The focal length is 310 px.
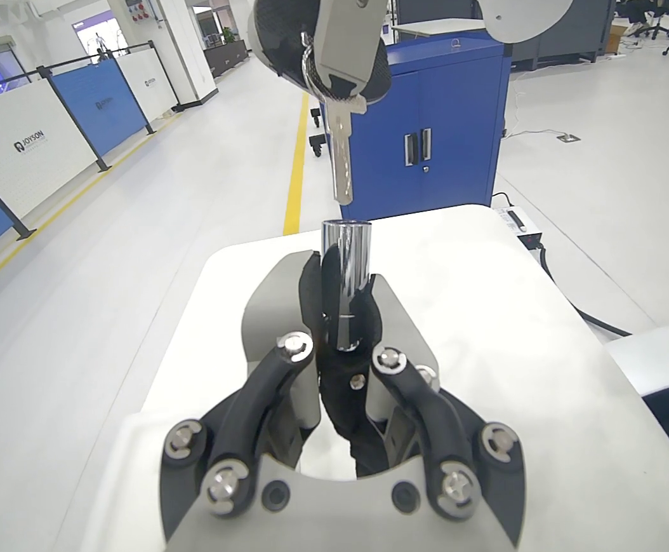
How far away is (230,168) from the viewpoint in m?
2.844

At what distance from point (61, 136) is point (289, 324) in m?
4.628

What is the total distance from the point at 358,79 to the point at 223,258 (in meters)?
0.594

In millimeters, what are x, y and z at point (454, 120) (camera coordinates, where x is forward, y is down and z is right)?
(1028, -537, 413)

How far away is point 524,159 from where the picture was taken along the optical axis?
2022 mm

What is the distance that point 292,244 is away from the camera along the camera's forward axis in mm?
639

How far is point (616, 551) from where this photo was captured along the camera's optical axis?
8.09 inches

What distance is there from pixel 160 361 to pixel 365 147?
1191mm

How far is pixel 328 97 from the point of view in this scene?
0.115 meters

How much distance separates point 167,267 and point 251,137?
2.241 meters

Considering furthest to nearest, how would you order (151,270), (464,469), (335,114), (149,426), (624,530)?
(151,270) > (149,426) > (624,530) > (335,114) > (464,469)

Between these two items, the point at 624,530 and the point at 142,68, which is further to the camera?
the point at 142,68

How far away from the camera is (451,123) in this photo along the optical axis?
1036 millimetres

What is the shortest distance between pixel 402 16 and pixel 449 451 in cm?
454.1

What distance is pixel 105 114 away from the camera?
3.932 metres

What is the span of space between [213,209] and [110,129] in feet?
9.990

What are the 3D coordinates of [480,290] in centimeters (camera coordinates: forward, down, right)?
(44.6, 2.2, 21.8)

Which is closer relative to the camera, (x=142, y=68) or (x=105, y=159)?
(x=105, y=159)

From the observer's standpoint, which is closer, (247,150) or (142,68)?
(247,150)

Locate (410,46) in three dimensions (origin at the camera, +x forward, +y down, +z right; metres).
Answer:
(1.122, -0.870, 0.289)

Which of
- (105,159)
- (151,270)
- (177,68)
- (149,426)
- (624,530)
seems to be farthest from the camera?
(177,68)

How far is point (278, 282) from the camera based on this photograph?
0.104m

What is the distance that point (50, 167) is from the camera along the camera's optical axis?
10.144 feet
